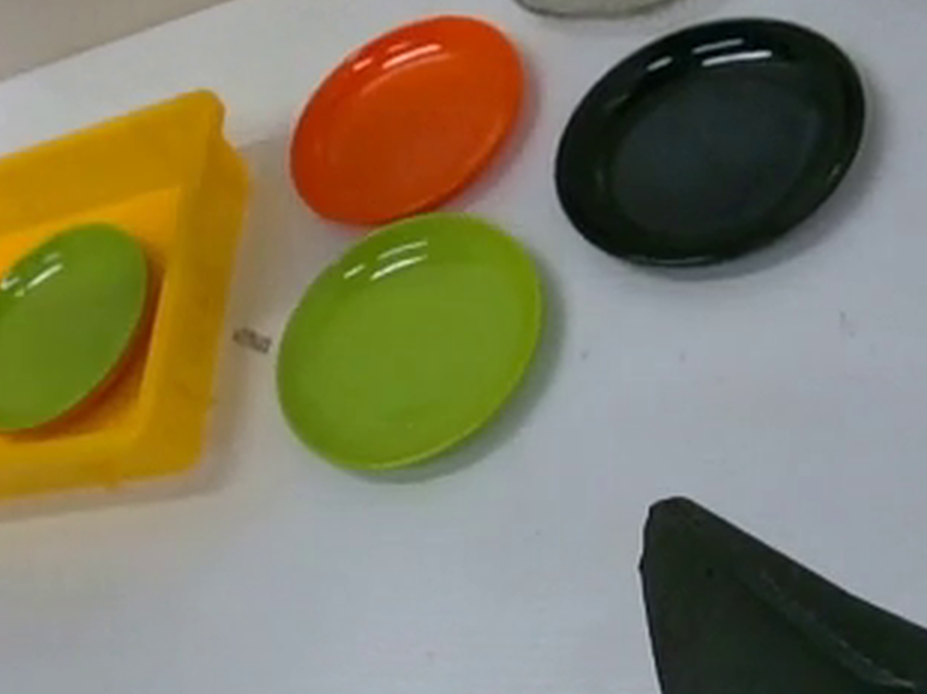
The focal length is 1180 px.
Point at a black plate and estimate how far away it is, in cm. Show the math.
Pixel: (722, 133)
Edges: (564, 202), (859, 84)
Span in pixels = sqrt((859 - 564)^2 + (202 - 84)^2) = 318 px
Physical span: about 14.7 cm
Distance = focal length * physical span / span in pixels = 1180 * 14.7 / 318 = 54.5 cm
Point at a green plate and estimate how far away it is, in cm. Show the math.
Pixel: (411, 342)
Edges: (310, 443), (513, 240)
Span in pixels = sqrt((513 - 310)^2 + (443 - 240)^2) = 287 px
Physical span: about 14.8 cm
Distance = focal length * physical span / span in pixels = 1180 * 14.8 / 287 = 60.9 cm
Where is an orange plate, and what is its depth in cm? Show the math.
Pixel: (402, 127)
Edges: (316, 212), (498, 30)
Span in pixels = sqrt((498 - 316)^2 + (212 - 30)^2) = 257 px
Physical span: about 15.0 cm
Distance = focal length * physical span / span in pixels = 1180 * 15.0 / 257 = 68.9 cm
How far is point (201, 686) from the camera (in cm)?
57.9
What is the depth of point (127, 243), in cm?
74.1
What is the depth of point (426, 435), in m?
0.582
